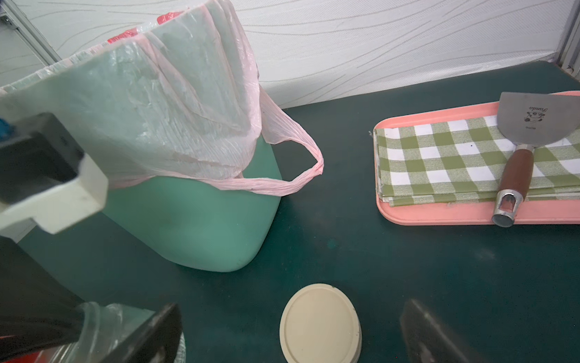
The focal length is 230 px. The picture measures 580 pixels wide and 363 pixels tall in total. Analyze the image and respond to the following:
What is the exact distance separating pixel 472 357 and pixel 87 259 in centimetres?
57.0

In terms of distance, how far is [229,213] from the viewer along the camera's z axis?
0.274 metres

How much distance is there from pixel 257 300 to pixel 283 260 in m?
0.055

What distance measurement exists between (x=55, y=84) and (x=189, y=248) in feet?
0.636

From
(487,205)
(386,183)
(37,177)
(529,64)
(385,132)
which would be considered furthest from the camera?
(529,64)

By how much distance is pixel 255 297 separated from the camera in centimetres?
28.7

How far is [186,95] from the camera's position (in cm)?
19.2

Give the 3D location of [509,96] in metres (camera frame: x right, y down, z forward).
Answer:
(0.325, -0.117, 0.347)

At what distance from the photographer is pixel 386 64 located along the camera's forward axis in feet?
1.735

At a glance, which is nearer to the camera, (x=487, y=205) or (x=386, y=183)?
(x=487, y=205)

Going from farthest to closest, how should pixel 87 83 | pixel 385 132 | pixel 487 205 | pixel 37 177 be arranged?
pixel 385 132
pixel 487 205
pixel 87 83
pixel 37 177

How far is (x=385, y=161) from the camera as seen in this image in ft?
1.186

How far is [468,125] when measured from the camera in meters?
0.360

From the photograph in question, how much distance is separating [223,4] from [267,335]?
0.321 meters

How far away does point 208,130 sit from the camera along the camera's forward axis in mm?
215

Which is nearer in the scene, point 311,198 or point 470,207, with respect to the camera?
point 470,207

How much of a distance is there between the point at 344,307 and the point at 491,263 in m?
0.155

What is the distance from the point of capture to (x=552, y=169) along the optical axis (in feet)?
0.885

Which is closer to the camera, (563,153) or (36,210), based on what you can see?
(36,210)

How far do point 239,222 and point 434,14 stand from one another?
1.706 ft

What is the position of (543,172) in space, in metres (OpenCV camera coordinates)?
(0.294, -0.009, 0.271)

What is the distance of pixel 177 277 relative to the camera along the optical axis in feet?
1.125

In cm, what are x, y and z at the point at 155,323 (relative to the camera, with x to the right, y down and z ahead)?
(-4.5, 4.5, 7.8)
